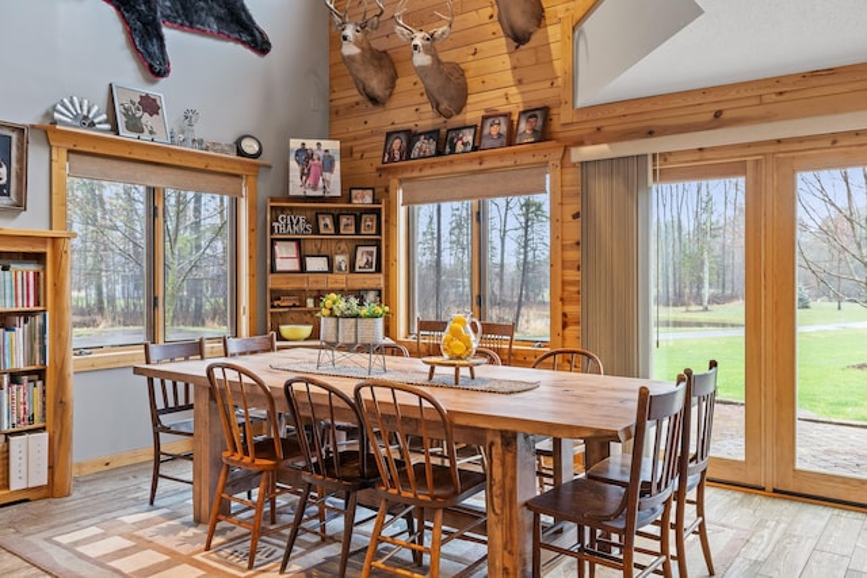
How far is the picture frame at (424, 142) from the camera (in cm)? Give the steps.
Edges: (410, 144), (438, 144)
Actual size ≈ 23.0 cm
Size in pixels = 438 - 410 = 28 px
Focal length ≈ 680 px
Depth = focal length × actual size / size in pixels = 680 × 23.0 / 28 = 558.6 cm
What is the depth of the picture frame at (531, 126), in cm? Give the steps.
Edges: (531, 108), (531, 143)
Actual size ≈ 24.8 cm
Size in pixels = 143 - 108 = 35 px
Depth = focal length × actual size / size in pixels = 680 × 24.8 / 35 = 481.8 cm
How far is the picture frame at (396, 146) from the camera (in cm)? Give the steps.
Edges: (396, 130), (396, 162)
Actual size ≈ 27.0 cm
Size in pixels = 162 - 130 = 32 px
Depth = focal length × actual size / size in pixels = 680 × 27.0 / 32 = 573.8 cm
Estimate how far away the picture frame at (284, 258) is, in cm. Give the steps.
Edges: (286, 239), (286, 272)
Actual size ≈ 27.9 cm
Size in pixels = 272 - 239 = 33 px
Depth = focal length × actual size / size in pixels = 680 × 27.9 / 33 = 574.9 cm
